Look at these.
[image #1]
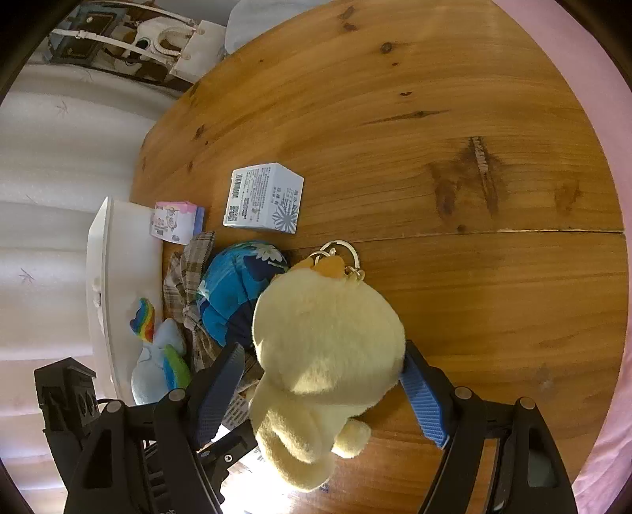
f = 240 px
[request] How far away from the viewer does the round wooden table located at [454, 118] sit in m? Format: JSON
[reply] {"estimate_m": 0.109}
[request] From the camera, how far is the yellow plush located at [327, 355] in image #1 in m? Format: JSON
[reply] {"estimate_m": 0.088}
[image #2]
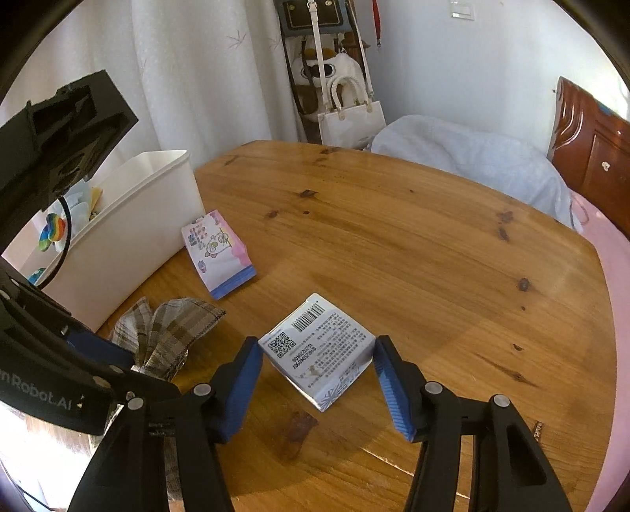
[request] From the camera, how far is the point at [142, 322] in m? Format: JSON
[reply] {"estimate_m": 0.142}
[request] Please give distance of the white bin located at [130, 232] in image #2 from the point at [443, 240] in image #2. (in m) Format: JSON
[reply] {"estimate_m": 0.279}
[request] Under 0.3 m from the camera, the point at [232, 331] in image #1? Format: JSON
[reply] {"estimate": true}
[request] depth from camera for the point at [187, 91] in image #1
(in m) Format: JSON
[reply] {"estimate_m": 0.294}
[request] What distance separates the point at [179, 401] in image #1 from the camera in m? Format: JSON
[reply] {"estimate_m": 0.063}
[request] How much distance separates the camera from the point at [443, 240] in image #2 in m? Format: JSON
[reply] {"estimate_m": 0.189}
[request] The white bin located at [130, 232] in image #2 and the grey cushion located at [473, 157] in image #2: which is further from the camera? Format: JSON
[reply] {"estimate": "grey cushion"}
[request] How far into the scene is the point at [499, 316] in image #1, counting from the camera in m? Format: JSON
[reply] {"estimate_m": 0.099}
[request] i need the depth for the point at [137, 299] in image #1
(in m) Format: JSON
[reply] {"estimate_m": 0.227}
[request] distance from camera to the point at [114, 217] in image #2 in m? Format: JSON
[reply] {"estimate_m": 0.148}
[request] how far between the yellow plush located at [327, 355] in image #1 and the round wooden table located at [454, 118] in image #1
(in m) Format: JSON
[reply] {"estimate_m": 0.149}
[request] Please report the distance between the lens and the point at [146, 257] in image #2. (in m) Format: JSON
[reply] {"estimate_m": 0.191}
